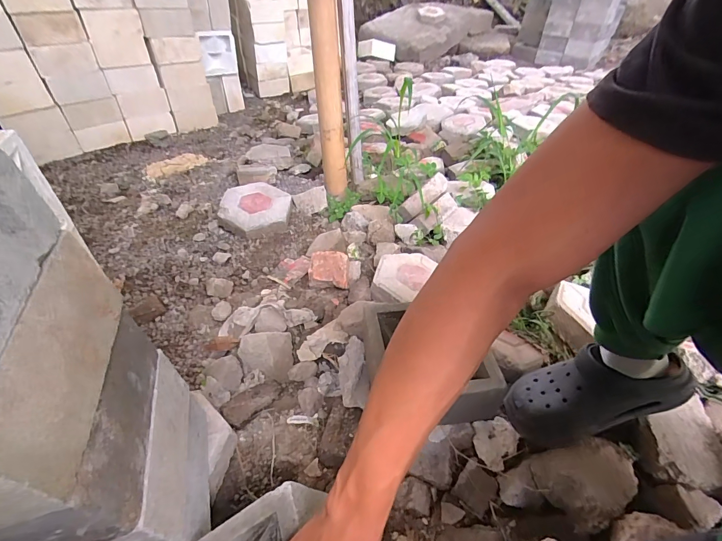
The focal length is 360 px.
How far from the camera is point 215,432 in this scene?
1.903 ft

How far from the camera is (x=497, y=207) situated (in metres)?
0.26

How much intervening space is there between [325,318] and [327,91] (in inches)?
27.62

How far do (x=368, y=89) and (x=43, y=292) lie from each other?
2257 mm

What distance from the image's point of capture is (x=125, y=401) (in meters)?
0.36

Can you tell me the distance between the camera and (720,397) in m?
0.64

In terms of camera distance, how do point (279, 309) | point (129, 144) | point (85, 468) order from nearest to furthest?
point (85, 468)
point (279, 309)
point (129, 144)

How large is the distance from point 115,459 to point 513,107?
2.10 m

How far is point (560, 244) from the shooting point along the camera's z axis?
228mm

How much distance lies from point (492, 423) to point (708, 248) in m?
0.48

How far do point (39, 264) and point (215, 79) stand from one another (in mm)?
1769

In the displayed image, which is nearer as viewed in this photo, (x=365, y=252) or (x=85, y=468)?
(x=85, y=468)

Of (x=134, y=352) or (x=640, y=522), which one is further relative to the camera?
(x=640, y=522)

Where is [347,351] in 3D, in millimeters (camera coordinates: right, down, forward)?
(-25, 159, 710)

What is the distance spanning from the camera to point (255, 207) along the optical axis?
1.03 metres

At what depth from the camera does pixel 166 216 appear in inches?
43.81

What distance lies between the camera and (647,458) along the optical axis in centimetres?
54.5

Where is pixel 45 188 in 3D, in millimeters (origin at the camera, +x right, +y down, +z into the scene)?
(-560, -146, 645)

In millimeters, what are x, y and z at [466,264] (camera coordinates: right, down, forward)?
(75, -4, 259)

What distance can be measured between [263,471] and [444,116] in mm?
1769

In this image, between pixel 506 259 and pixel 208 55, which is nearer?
pixel 506 259

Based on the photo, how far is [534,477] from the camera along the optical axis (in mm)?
554

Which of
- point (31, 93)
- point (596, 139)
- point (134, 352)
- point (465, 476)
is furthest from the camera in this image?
point (31, 93)
